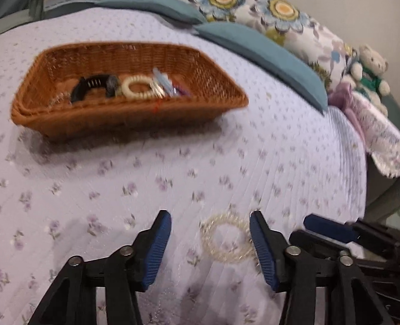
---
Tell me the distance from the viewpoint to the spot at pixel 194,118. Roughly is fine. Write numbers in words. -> two hundred thirty-three millimetres
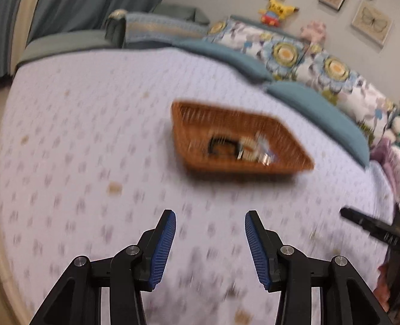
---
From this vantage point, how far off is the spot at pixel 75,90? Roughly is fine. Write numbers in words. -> three hundred ninety-four millimetres
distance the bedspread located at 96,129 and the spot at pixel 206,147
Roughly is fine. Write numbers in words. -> two hundred twenty-one millimetres
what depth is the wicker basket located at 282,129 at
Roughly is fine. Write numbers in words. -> four hundred thirty-five millimetres
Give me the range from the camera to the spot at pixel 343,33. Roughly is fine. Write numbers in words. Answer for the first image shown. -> six hundred eighty-five millimetres
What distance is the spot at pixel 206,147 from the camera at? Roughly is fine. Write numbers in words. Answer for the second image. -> three hundred sixty-five millimetres
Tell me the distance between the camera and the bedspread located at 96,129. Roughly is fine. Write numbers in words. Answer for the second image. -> three hundred eleven millimetres
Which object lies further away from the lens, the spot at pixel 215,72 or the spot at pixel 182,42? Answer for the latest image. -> the spot at pixel 182,42
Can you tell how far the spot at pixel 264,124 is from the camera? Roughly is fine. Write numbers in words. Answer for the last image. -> four hundred fifty-two millimetres
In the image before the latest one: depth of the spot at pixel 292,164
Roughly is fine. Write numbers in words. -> two hundred eighty-two millimetres
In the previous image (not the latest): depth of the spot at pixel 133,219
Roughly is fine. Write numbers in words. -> one hundred forty-five millimetres
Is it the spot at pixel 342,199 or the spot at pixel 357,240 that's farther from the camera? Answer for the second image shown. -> the spot at pixel 342,199
